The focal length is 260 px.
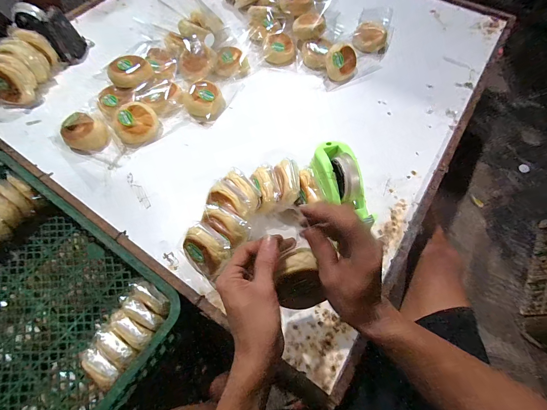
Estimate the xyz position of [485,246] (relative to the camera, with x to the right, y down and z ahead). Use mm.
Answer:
(665, 130, 807)

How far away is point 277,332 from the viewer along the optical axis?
0.241 meters

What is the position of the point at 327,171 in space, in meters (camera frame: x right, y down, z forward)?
(0.096, -0.060, 0.458)

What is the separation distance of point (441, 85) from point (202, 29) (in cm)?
67.4

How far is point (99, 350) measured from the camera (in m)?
0.470

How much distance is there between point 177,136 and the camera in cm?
62.1

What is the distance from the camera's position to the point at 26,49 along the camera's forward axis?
653 mm

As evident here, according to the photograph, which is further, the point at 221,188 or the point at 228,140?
the point at 228,140

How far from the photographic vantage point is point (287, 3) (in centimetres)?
76.1

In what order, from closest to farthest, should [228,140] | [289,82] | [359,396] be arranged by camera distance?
1. [359,396]
2. [228,140]
3. [289,82]

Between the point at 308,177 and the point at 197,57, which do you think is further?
the point at 197,57

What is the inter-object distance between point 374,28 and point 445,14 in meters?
0.359

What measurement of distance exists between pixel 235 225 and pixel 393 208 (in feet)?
1.097

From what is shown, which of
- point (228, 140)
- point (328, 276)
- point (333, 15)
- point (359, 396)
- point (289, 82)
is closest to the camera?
point (328, 276)

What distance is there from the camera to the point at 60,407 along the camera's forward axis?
0.510m

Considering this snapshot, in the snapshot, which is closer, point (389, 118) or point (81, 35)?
point (389, 118)

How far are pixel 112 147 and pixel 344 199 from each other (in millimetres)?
524

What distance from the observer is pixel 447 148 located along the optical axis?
60.8 centimetres

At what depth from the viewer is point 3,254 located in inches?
23.66

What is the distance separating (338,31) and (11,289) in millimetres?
1113

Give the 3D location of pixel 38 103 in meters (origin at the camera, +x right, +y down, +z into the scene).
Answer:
(-0.616, -0.266, 0.675)

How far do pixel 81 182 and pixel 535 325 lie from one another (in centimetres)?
118.9

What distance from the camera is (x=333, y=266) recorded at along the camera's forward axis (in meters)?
0.251
